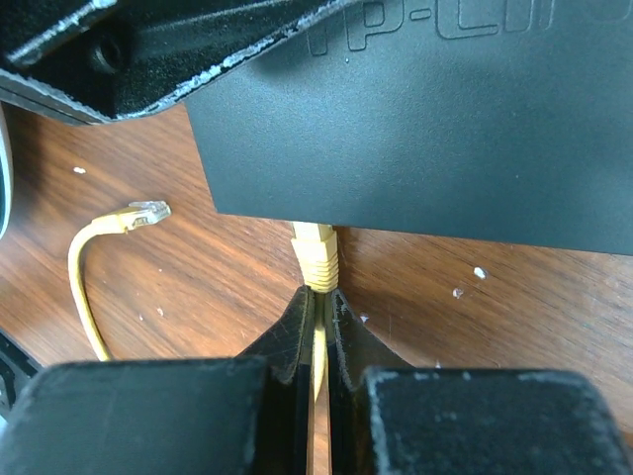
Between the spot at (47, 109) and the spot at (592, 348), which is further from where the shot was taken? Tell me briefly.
My answer is the spot at (592, 348).
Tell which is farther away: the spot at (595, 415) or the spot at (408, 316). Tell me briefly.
It would be the spot at (408, 316).
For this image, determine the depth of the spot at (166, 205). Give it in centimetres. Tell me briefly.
17.8 cm, roughly.
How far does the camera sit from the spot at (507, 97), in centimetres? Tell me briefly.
7.7 cm or so.
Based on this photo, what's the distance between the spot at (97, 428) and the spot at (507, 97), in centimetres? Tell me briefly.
~8.4 cm
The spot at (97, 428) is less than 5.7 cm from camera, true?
yes
